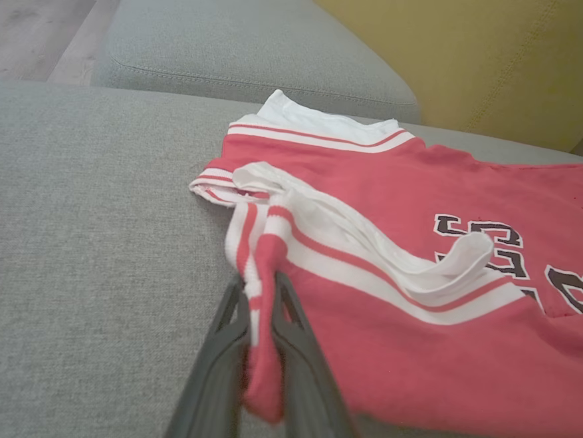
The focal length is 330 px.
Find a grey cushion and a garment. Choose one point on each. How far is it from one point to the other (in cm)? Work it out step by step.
Grey cushion: pixel (219, 48), depth ≈ 48.1 cm
Garment: pixel (458, 265), depth ≈ 15.3 cm
Offset across the image ≈ 34.9 cm
Depth offset = 48.1 − 15.3 = 32.8 cm
Total distance = √(offset across the image² + depth offset²) = √(34.9² + 32.8²) = 47.9 cm
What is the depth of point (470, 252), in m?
0.153
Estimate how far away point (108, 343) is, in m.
0.132
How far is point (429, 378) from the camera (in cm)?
12.1
